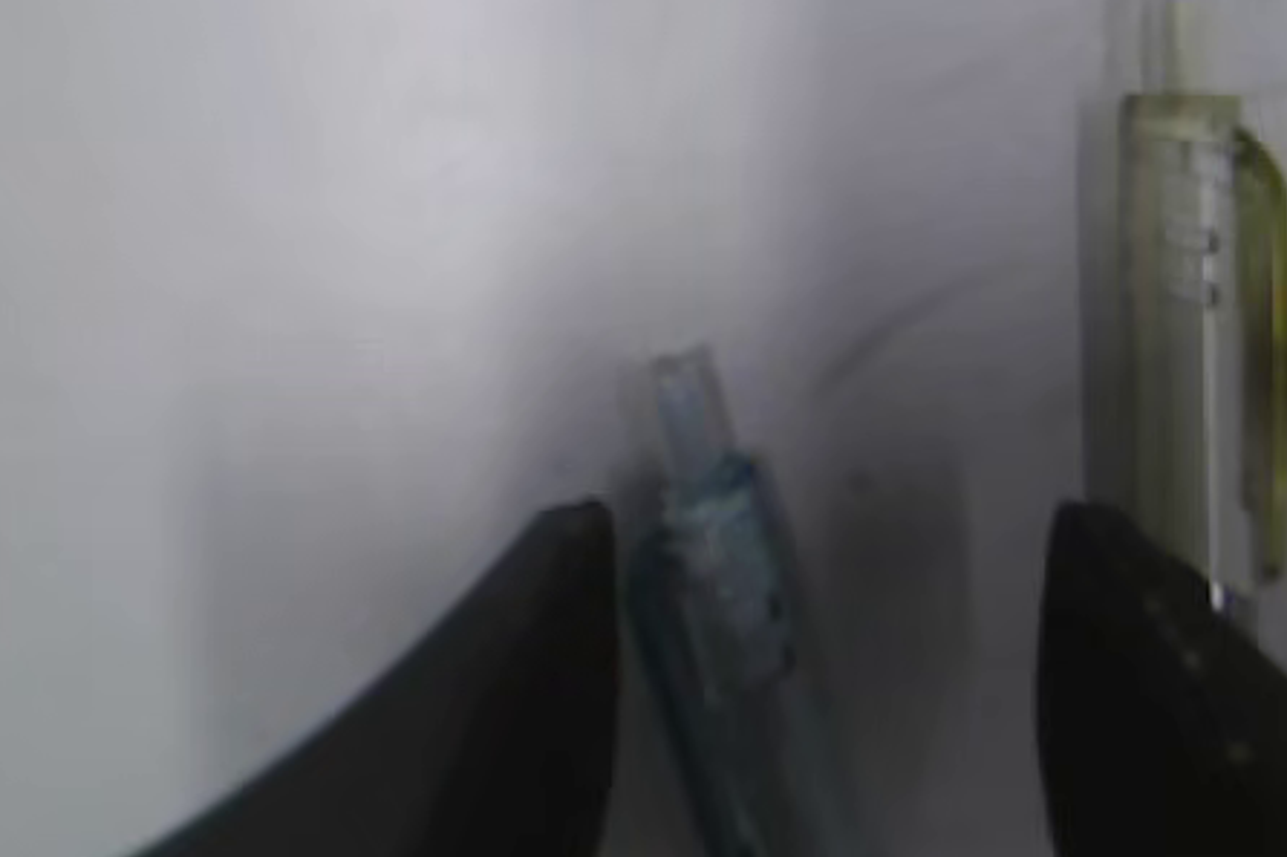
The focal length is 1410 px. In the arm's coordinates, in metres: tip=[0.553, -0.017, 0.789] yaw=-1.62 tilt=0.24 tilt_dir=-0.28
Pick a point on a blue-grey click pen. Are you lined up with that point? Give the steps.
Blue-grey click pen: at (743, 714)
Spot straight below the gripper: (815, 567)
Offset right in the picture ≈ -0.007 m
Offset up in the picture ≈ -0.011 m
Picture right, in the arm's axes = (cos(yaw), sin(yaw)) = (cos(-1.62), sin(-1.62)) = (-0.049, -0.999)
Picture up, in the arm's axes = (-sin(yaw), cos(yaw)) = (0.999, -0.049)
Move = offset right * picture right + offset up * picture up = -0.007 * (-0.049, -0.999) + (-0.011) * (0.999, -0.049) = (-0.011, 0.008) m
Goal = tip + move = (0.553, -0.017) + (-0.011, 0.008) = (0.542, -0.009) m
Length of the move = sqrt((-0.011)^2 + 0.008^2) = 0.014 m
Lined up (within 0.02 m)? 0.014 < 0.02, so yes
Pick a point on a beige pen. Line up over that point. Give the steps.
Beige pen: at (1187, 339)
Spot straight below the gripper: (815, 567)
Offset right in the picture ≈ 0.034 m
Offset up in the picture ≈ 0.024 m
Picture right, in the arm's axes = (cos(yaw), sin(yaw)) = (cos(-1.62), sin(-1.62)) = (-0.049, -0.999)
Picture up, in the arm's axes = (-sin(yaw), cos(yaw)) = (0.999, -0.049)
Move = offset right * picture right + offset up * picture up = 0.034 * (-0.049, -0.999) + 0.024 * (0.999, -0.049) = (0.022, -0.035) m
Goal = tip + move = (0.553, -0.017) + (0.022, -0.035) = (0.575, -0.052) m
Length of the move = sqrt(0.022^2 + (-0.035)^2) = 0.041 m
Lined up to begin with (within 0.02 m)? 0.041 >= 0.02, so no
